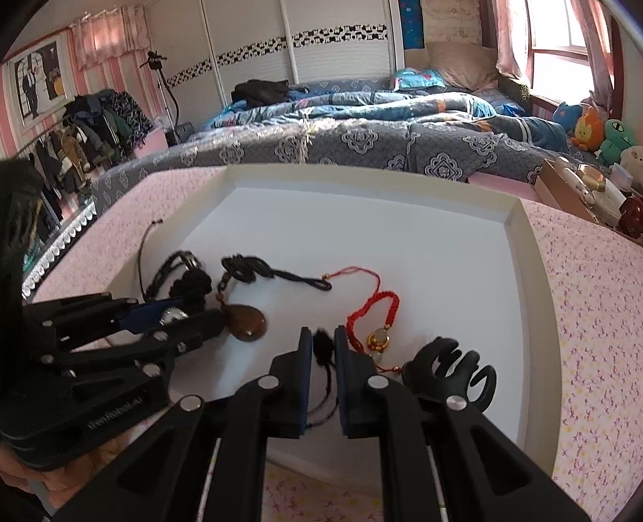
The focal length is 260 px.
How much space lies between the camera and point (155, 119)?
7.681 ft

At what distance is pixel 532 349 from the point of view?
11.5 centimetres

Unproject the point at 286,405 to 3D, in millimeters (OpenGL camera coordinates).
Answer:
(-11, -45, -71)

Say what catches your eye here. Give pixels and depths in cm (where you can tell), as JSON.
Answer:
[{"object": "clothes rack", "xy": [72, 140]}, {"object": "brown teardrop pendant", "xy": [248, 323], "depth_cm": 15.9}, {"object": "thin black cord", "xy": [322, 350]}, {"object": "red string bracelet", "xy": [373, 309]}, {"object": "white tray", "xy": [527, 285], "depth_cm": 14.6}]

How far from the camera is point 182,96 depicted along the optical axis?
2454 millimetres

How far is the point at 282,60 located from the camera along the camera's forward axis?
198.6 centimetres

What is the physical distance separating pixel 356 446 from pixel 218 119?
6.972 ft

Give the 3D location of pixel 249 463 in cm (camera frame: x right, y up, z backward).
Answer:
(-1.7, -4.7, -4.4)

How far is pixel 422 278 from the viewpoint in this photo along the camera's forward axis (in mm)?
178

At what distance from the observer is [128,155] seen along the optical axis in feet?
6.59

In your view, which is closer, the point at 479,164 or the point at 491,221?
the point at 491,221

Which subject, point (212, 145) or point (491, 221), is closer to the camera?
point (491, 221)

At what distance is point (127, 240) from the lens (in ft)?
0.92

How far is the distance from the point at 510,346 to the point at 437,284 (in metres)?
0.07

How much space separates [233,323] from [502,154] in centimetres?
59.8

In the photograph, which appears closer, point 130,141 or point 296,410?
point 296,410

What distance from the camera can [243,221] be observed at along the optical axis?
25.6 cm

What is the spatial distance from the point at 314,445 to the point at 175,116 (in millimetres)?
3568
